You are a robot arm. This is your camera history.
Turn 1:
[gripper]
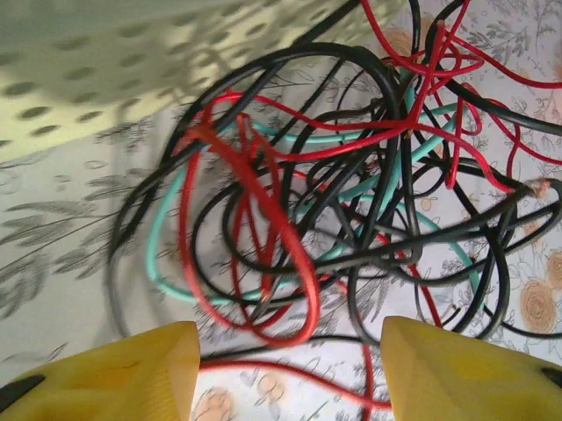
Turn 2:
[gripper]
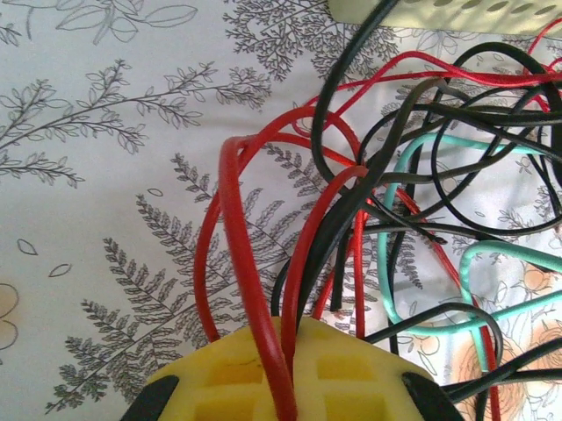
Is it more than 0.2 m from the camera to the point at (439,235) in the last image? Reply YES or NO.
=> NO
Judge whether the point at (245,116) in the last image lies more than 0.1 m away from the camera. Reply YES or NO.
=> YES
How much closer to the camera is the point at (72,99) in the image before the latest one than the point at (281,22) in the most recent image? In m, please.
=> 0.042
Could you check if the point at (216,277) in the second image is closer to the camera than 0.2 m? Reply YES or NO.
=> YES
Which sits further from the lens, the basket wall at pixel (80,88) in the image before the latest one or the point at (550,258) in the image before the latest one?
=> point at (550,258) in the image before the latest one
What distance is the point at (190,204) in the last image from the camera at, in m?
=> 0.124
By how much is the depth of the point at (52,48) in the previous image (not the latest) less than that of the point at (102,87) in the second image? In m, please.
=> 0.045
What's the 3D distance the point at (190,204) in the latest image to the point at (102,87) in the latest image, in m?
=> 0.052
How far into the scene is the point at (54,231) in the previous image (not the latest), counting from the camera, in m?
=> 0.131
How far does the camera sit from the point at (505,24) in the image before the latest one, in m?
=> 0.288
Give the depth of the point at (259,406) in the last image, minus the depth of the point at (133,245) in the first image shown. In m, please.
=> -0.085
